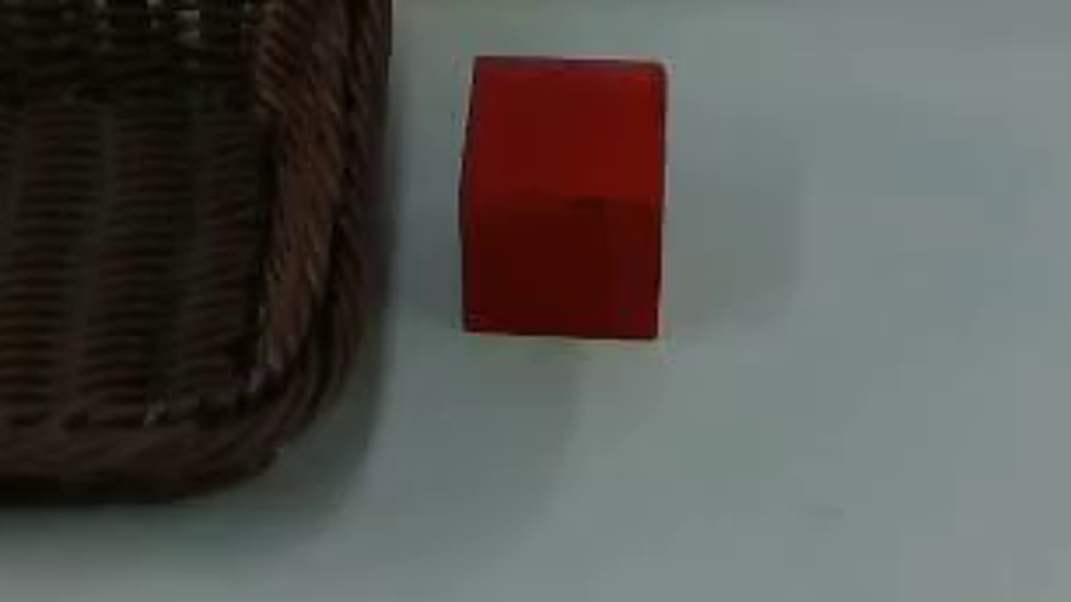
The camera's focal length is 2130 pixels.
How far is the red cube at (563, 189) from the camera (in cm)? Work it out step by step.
Physical size ≈ 6.6 cm
Edges: (560, 333), (567, 61)
Apparent size = √((567 − 560)² + (333 − 61)²) = 272 px
Distance from the camera = focal length × physical size ÷ apparent size = 2130 × 6.6 ÷ 272 = 51.7 cm
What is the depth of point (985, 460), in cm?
49.7
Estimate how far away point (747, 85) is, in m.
0.58
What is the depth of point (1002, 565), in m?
0.48
